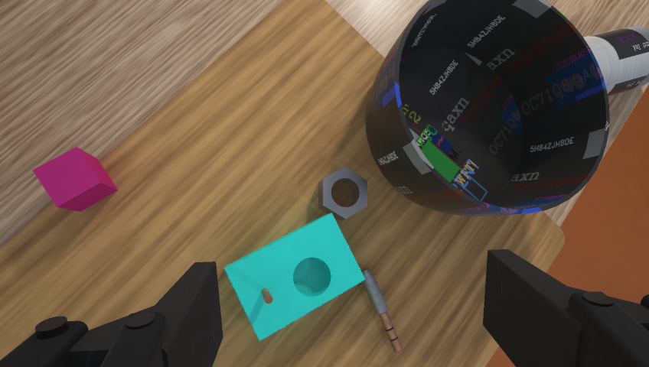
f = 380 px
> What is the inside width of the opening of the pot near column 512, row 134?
5.8 in.
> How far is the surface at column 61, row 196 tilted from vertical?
90 degrees.
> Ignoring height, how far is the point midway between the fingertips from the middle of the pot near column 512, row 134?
6.6 in.
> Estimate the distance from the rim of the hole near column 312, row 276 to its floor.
0.5 in.
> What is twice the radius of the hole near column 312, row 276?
1.0 in.
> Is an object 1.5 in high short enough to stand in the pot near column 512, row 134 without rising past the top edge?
Yes.
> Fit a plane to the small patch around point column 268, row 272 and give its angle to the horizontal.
0 degrees.
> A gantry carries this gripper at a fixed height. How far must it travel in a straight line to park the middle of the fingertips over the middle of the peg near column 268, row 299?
0.9 in.
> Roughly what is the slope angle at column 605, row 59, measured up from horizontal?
3 degrees.
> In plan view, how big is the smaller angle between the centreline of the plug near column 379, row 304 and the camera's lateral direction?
67 degrees.
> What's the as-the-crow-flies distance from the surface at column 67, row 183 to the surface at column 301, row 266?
5.8 in.
